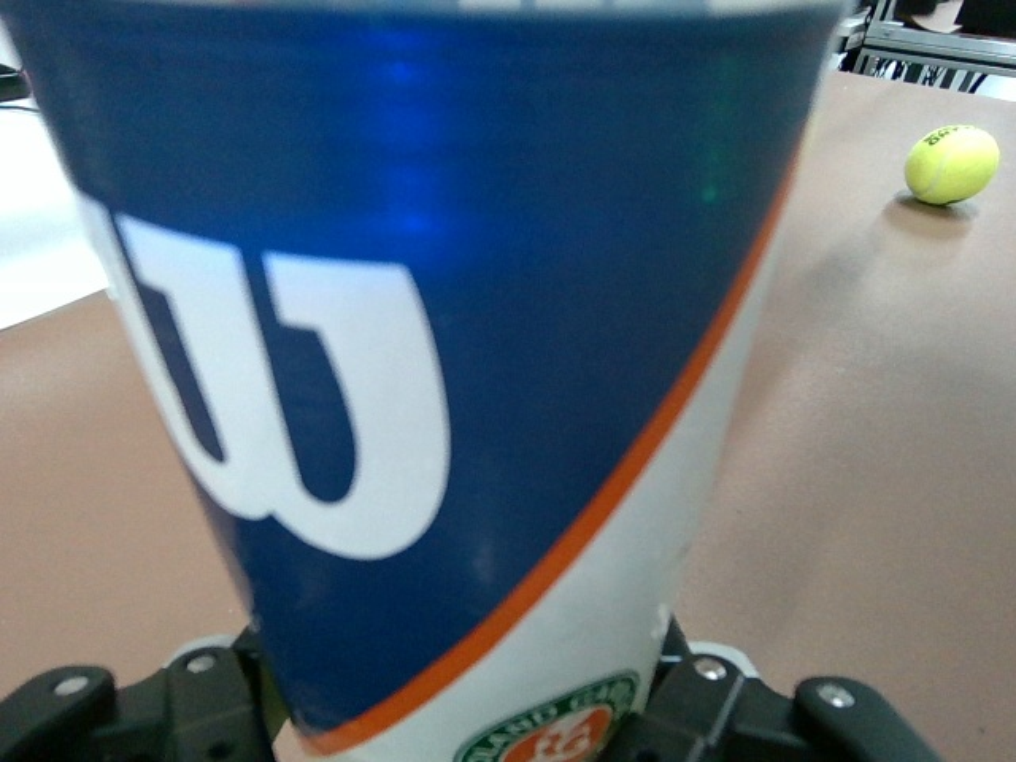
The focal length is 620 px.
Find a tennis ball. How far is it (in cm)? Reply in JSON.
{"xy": [950, 165], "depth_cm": 51.6}
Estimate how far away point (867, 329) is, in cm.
38.6
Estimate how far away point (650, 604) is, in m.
0.081
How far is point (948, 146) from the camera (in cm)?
51.7
